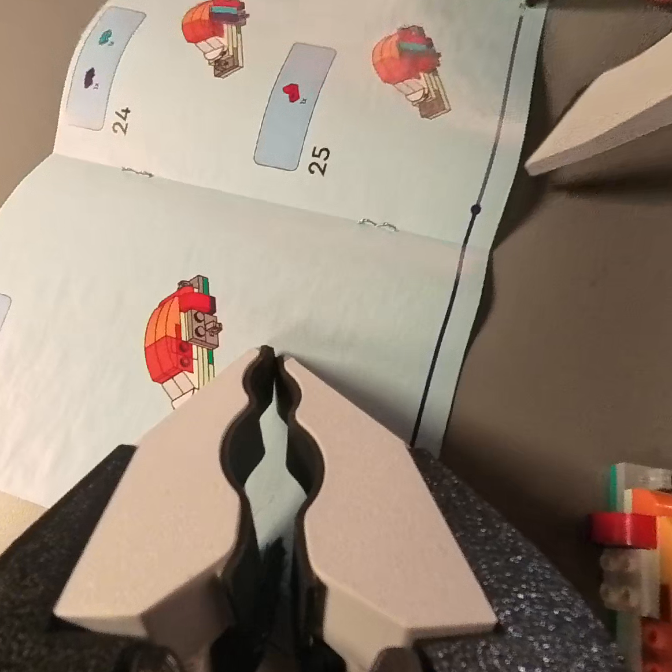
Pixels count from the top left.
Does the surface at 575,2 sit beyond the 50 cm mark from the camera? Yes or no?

no

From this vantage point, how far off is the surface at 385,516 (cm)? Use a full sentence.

The depth of the surface at 385,516 is 7.8 cm.

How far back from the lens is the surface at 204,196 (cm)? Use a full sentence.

The range from the camera to the surface at 204,196 is 17.9 cm.

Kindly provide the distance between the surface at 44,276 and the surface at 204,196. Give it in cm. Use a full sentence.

The 3D distance between the surface at 44,276 and the surface at 204,196 comes to 6.6 cm.

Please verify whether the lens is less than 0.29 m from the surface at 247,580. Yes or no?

yes

